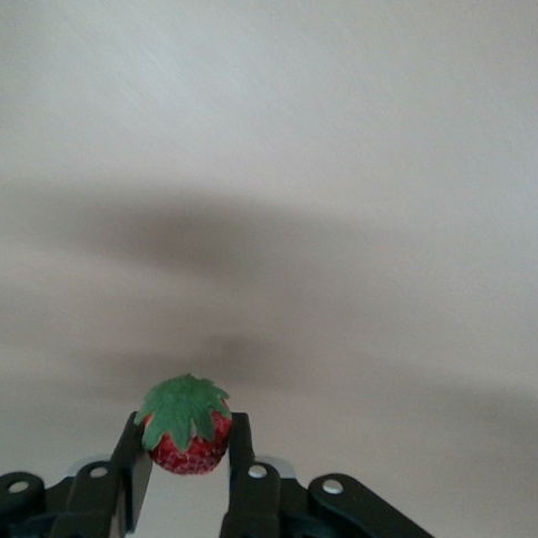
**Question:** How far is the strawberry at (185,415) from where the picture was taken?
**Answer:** 14.2 cm

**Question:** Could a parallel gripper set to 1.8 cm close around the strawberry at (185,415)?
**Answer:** no

